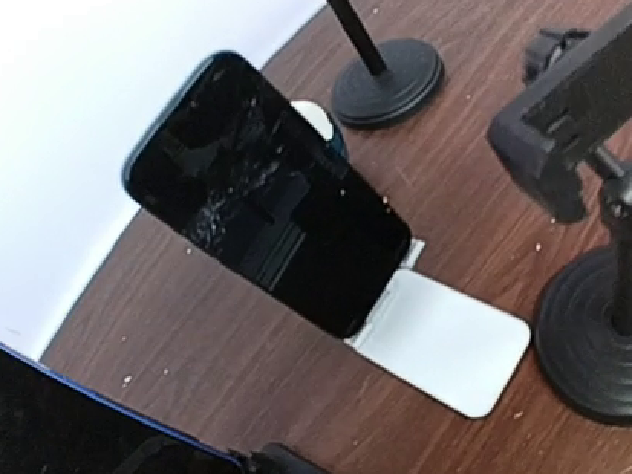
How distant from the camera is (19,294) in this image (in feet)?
1.87

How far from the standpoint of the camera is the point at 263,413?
1.191 feet

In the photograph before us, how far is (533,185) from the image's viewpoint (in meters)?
0.11

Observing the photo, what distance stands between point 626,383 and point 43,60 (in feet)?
1.97

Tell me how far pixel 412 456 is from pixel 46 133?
0.50 meters

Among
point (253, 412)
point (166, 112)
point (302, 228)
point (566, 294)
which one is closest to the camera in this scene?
point (166, 112)

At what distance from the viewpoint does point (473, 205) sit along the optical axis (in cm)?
35.9

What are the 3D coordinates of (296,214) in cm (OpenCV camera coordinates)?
(-0.9, -1.0, 23.0)

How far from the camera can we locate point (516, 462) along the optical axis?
0.26m

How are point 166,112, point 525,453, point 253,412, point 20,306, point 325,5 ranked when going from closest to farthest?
1. point 166,112
2. point 525,453
3. point 253,412
4. point 20,306
5. point 325,5

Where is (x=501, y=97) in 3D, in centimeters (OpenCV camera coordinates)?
(15.0, -11.9, 39.9)

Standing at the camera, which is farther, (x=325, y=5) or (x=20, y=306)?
(x=325, y=5)

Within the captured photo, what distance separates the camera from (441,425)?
0.29 m

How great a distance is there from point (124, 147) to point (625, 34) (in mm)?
576

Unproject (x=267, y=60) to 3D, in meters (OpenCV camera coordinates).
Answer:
(-0.067, -0.228, 0.642)

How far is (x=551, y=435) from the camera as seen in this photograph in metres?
0.25

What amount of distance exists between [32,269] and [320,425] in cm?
43.4

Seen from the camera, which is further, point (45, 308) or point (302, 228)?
point (45, 308)

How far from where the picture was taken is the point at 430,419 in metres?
0.30

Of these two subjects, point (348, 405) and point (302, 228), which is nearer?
point (302, 228)

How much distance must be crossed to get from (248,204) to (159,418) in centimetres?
28.3

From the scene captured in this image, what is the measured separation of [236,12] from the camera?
23.83 inches

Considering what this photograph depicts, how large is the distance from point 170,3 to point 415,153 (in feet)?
1.17
